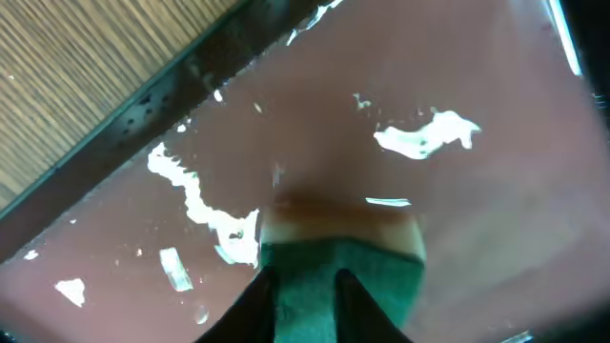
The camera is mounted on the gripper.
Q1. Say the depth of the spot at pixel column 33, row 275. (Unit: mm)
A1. Roughly 134 millimeters

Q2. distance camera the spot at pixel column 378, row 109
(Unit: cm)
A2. Roughly 10.6 centimeters

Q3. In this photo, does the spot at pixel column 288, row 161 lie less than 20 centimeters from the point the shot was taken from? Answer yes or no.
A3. Yes

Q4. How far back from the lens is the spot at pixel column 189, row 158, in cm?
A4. Roughly 11.4 centimeters

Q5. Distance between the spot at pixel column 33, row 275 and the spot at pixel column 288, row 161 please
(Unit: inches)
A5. Roughly 4.9 inches

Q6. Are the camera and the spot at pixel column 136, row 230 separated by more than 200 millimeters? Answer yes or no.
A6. No

